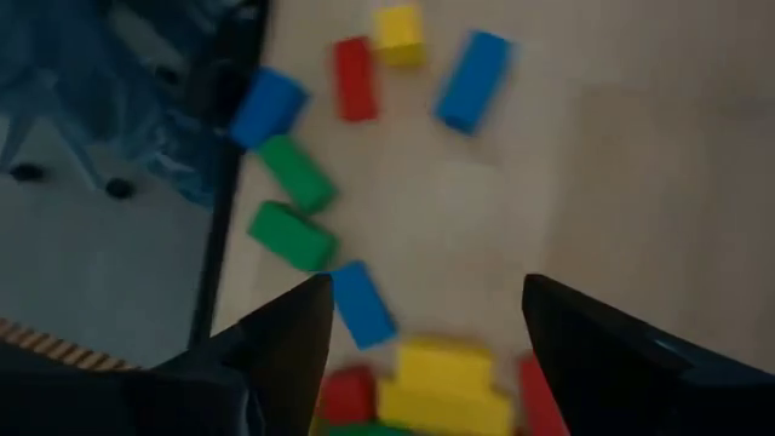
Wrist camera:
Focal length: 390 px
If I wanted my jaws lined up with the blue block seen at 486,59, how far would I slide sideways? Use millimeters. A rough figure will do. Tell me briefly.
Estimate: 52 mm to the right.

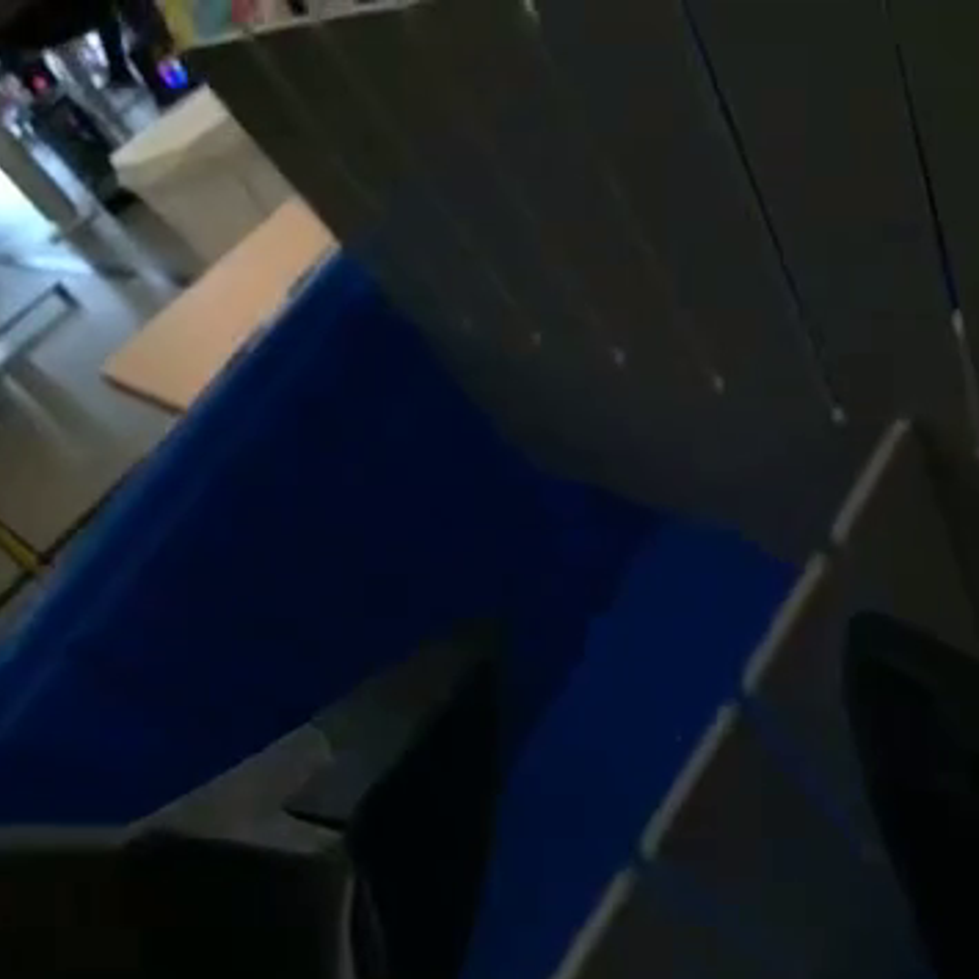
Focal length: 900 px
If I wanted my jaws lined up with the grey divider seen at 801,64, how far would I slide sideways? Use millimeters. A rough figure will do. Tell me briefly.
Estimate: 18 mm to the right.

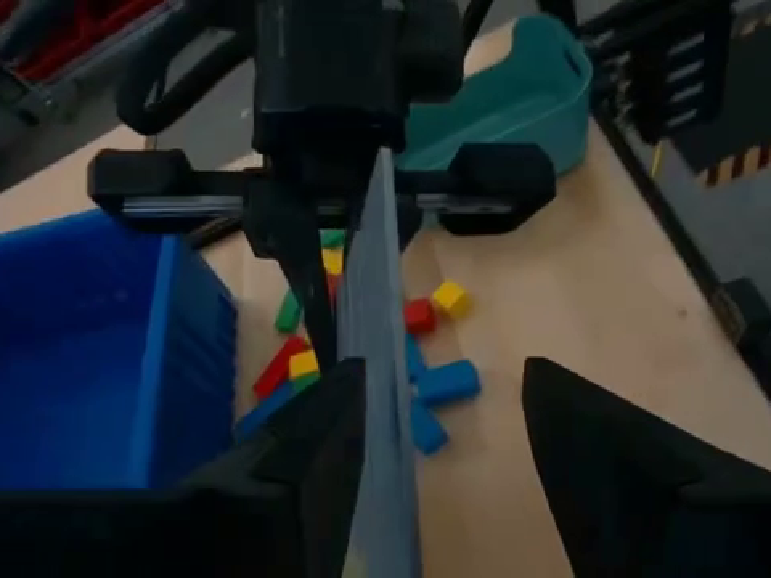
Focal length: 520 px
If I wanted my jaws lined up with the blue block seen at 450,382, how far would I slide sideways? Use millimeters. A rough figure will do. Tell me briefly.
Estimate: 43 mm to the right.

